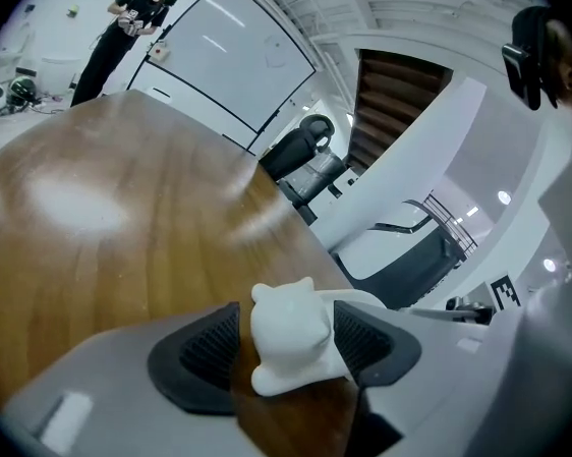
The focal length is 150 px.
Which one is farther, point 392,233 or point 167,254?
point 392,233

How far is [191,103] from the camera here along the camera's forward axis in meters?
1.78

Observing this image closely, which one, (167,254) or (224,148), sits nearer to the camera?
(167,254)

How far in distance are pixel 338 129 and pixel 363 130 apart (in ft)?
5.57

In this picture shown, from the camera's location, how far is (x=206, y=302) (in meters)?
0.10

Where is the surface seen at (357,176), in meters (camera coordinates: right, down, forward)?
(0.848, -0.618, 1.670)

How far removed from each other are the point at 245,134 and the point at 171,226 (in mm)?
3209

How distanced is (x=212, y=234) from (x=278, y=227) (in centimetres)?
16.2

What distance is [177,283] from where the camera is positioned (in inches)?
3.84

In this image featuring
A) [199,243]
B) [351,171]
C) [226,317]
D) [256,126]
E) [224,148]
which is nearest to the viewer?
[226,317]

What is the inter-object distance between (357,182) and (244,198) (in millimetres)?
975

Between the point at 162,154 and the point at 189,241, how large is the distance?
0.579 feet

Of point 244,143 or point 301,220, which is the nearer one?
point 301,220

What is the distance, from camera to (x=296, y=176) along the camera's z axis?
2347 mm

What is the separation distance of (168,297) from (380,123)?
2764 millimetres

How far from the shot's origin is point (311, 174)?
7.240 feet

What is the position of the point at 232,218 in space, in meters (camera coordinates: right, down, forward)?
(-0.077, -0.015, 0.215)

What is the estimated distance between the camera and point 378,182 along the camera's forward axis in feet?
3.20

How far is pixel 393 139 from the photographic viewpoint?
69.94 inches

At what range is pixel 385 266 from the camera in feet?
3.19

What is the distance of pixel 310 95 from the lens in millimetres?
2612

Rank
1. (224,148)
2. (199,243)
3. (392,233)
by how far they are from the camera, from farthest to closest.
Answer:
(392,233), (224,148), (199,243)

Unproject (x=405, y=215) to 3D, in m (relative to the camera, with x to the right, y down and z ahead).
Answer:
(0.921, -0.105, 1.006)
